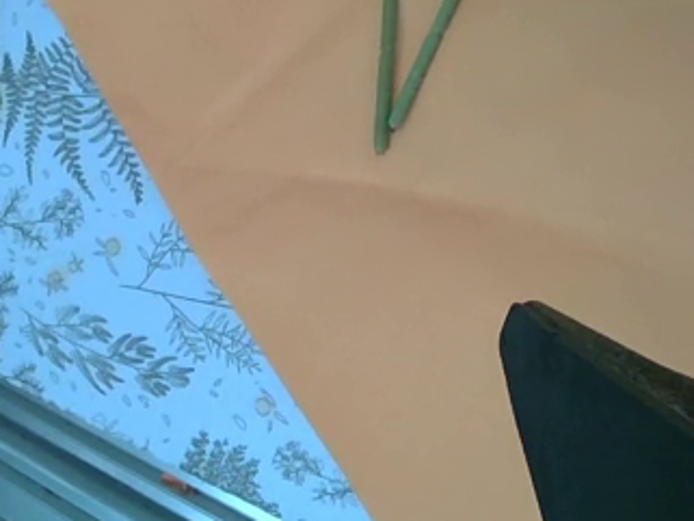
Input: Gripper needs to go left or right to reach the paper at pixel [679, 18]? Reply in plain English.
Output: Right, judging by the image.
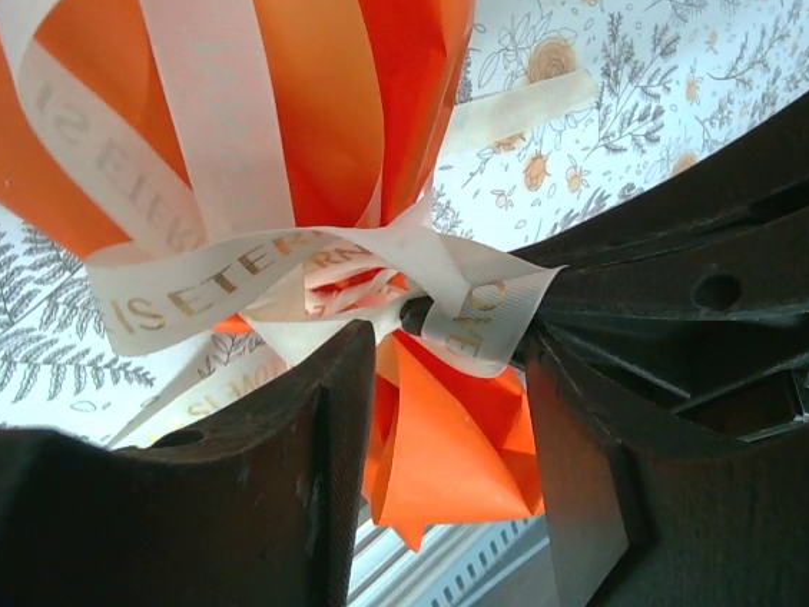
Input: Gripper needs to go left or right to reach the sheer cream-white fabric ribbon at pixel [191, 294]? Reply in plain English.
Output: Left, judging by the image.
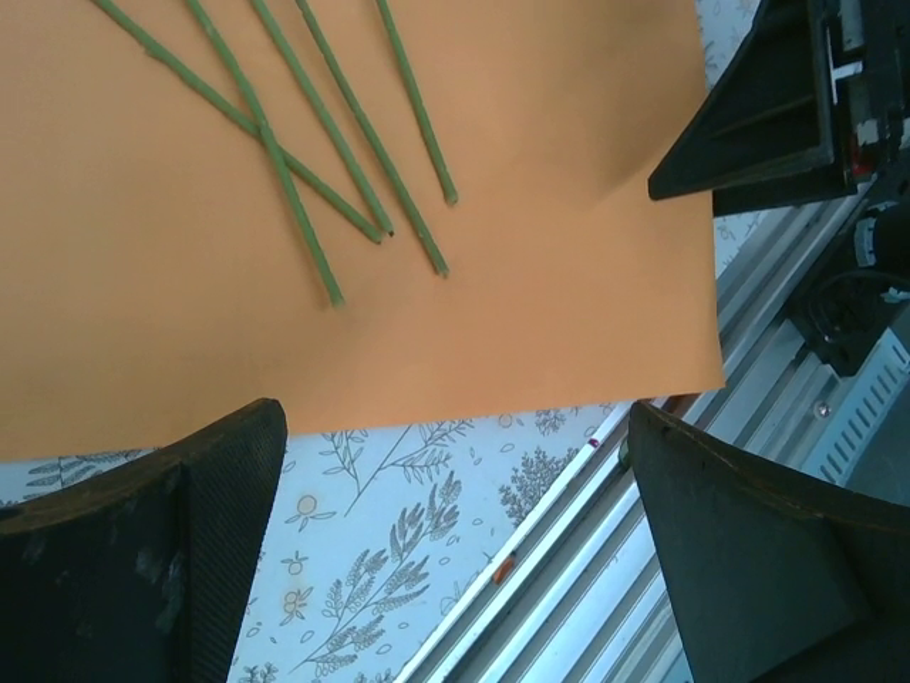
Input: Gripper needs to go left or right to reach the stems at pixel [272, 143]? Reply in plain English.
Output: Left, judging by the image.
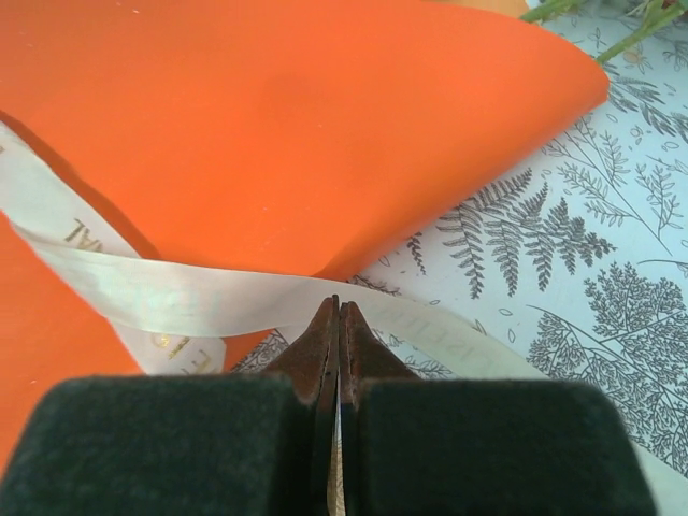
Input: Gripper needs to go left or right to reach the cream ribbon at pixel [184, 292]? Reply in plain English.
Output: Left, judging by the image.
